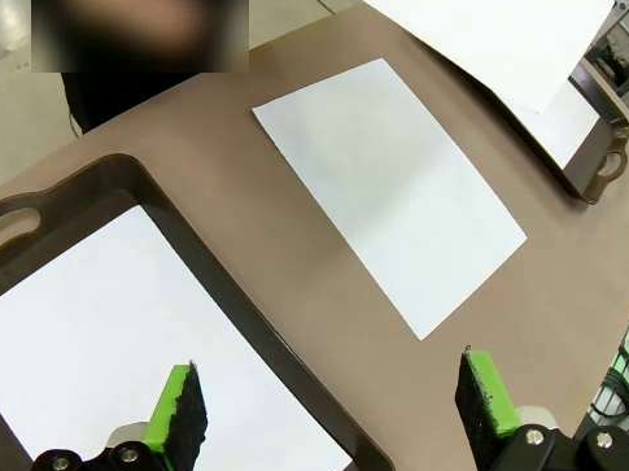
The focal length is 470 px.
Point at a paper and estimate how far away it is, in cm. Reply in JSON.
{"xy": [407, 201], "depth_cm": 50.1}
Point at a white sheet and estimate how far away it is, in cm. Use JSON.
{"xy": [560, 127], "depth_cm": 63.5}
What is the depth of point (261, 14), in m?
1.810
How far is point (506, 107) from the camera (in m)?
0.583
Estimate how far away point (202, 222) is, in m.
0.426
